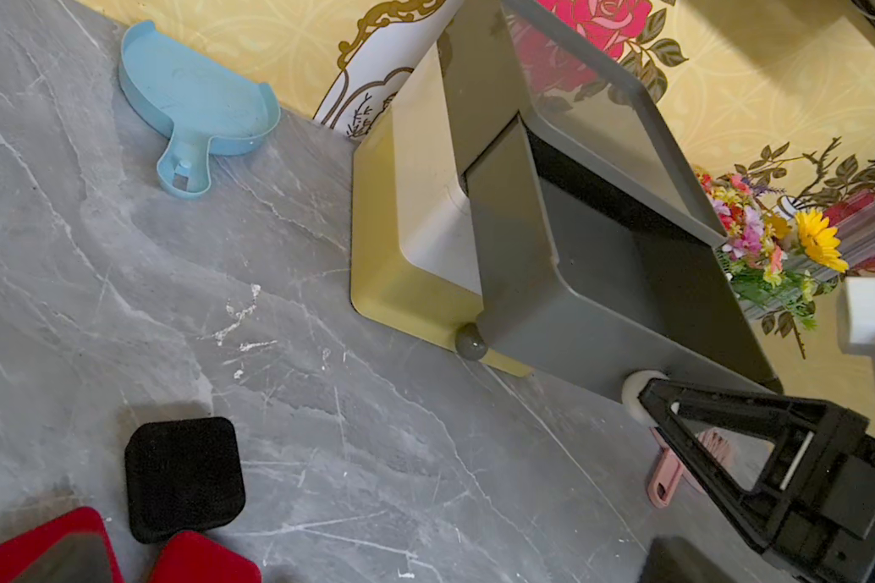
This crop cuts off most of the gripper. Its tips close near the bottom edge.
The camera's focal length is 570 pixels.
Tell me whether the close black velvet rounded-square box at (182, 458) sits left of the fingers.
Yes.
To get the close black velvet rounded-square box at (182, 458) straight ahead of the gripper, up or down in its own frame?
Down.
